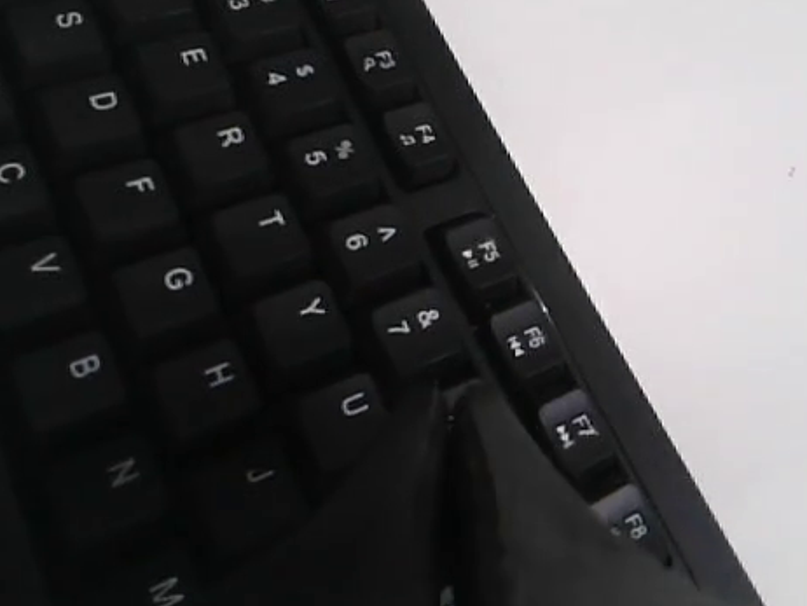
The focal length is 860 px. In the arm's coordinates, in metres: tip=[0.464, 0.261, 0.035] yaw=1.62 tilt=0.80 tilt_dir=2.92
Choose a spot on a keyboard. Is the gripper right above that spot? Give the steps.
Keyboard: at (205, 198)
Spot straight below the gripper: (399, 515)
Offset right in the image ≈ -0.037 m
Offset up in the image ≈ 0.055 m
Image right, in the arm's axes = (cos(yaw), sin(yaw)) = (cos(1.62), sin(1.62)) = (-0.049, 0.999)
Image up, in the arm's axes = (-sin(yaw), cos(yaw)) = (-0.999, -0.049)
Move = offset right × image right + offset up × image up = -0.037 × (-0.049, 0.999) + 0.055 × (-0.999, -0.049) = (-0.053, -0.040) m
New position = tip + move = (0.464, 0.261) + (-0.053, -0.040) = (0.411, 0.221) m
Distance to move = √((-0.053)² + (-0.040)²) = 0.066 m
Lined up (within 0.02 m)? 0.066 ≥ 0.02, so no
